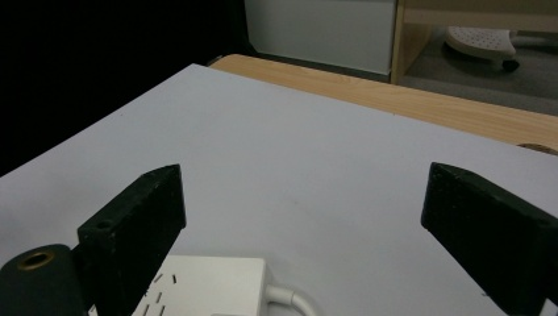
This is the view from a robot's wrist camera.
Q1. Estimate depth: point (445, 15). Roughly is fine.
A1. 113 cm

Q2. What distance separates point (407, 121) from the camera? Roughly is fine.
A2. 34 cm

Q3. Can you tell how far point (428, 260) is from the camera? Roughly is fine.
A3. 22 cm

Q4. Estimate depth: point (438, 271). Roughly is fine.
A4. 21 cm

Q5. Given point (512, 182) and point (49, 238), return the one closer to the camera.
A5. Point (512, 182)

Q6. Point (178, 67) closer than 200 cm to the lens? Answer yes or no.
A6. Yes

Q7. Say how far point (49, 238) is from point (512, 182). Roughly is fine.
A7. 46 cm

